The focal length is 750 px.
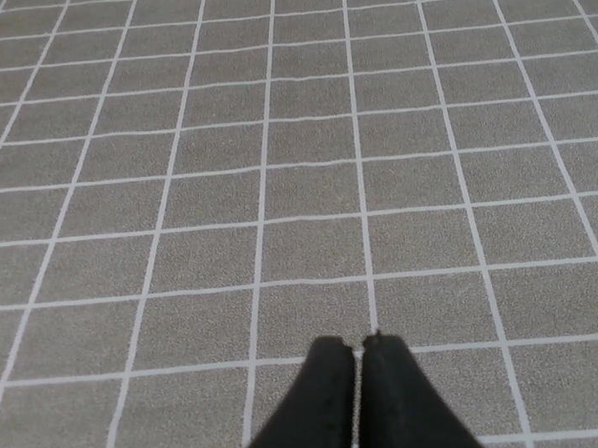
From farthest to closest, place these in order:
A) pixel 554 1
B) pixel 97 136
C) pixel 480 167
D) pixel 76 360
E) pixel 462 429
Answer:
pixel 554 1
pixel 97 136
pixel 480 167
pixel 76 360
pixel 462 429

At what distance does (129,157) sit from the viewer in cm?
39.1

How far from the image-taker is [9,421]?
0.28 meters

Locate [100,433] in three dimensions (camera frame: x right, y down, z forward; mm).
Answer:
(-70, 74, 274)

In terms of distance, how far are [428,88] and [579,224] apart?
12.7cm

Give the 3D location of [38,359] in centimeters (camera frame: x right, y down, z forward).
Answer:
(-10.1, 5.2, 30.2)

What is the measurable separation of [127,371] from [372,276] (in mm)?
104

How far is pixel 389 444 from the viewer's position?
0.08 metres

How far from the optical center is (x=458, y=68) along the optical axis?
0.42m

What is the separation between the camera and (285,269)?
32.2 centimetres

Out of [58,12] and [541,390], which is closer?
[541,390]

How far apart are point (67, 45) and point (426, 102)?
0.767ft

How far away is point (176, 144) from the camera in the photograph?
395 millimetres

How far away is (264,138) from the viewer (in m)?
0.39

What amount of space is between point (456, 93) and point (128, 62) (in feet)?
0.65

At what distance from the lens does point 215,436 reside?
0.27 metres

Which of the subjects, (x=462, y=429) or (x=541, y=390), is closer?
(x=462, y=429)

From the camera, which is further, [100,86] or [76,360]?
[100,86]

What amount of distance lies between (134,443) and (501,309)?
14.5 cm

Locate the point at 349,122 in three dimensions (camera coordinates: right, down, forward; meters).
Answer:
(0.027, -0.054, 0.395)

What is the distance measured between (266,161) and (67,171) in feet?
0.33

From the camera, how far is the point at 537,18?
0.45 metres

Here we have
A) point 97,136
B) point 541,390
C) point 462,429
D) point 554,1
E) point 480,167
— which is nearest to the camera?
point 462,429
